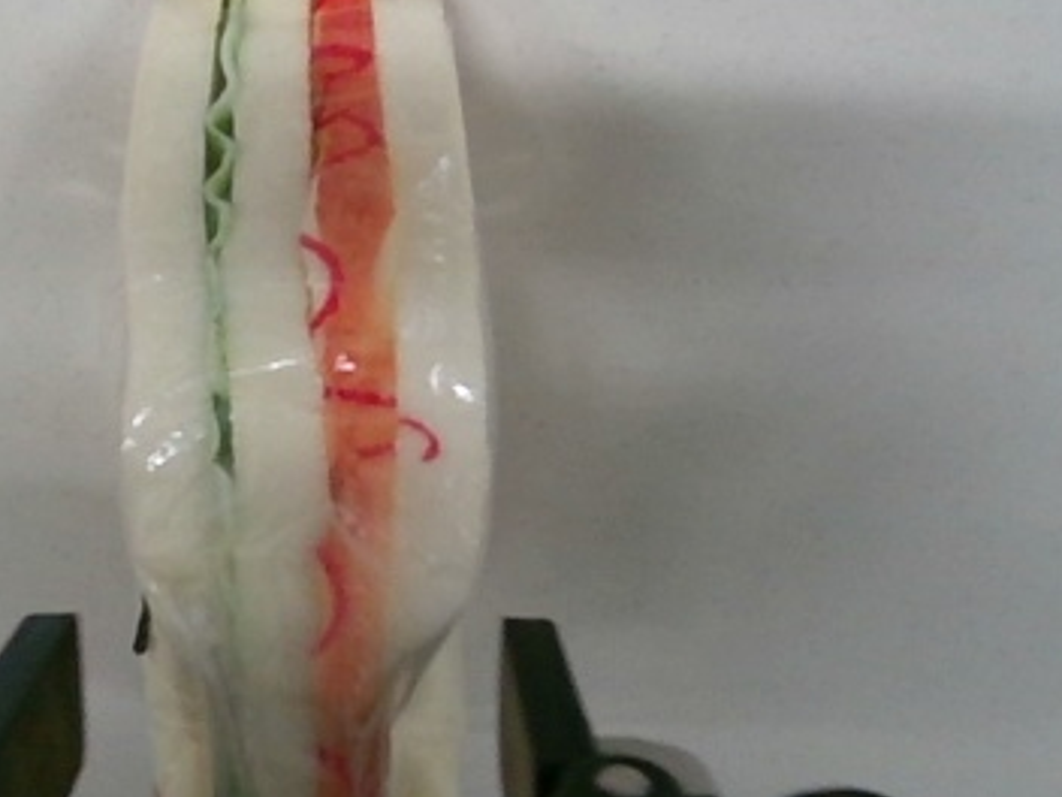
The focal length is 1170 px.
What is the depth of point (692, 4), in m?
0.198
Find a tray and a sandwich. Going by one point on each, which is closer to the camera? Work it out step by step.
Tray: at (918, 4), depth ≈ 19.7 cm
Sandwich: at (306, 427), depth ≈ 14.0 cm
Comparison: 14.0 < 19.7
Answer: sandwich
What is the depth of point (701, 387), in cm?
22.0
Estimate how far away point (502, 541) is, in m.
0.232
